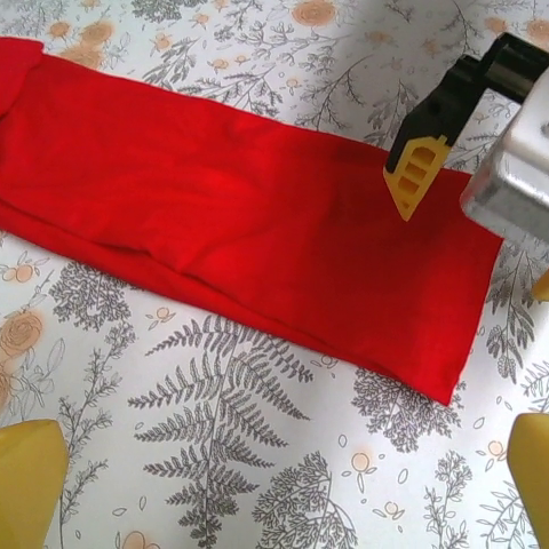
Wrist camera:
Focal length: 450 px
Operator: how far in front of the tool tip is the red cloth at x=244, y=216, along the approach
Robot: 8.5 inches.
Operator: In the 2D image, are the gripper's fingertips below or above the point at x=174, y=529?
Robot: Above.
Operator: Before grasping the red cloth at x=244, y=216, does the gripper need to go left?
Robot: Yes.
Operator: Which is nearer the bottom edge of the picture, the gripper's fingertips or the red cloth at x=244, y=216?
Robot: The gripper's fingertips.
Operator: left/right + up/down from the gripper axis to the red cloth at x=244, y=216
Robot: 1.0 inches left; 0.9 inches down.
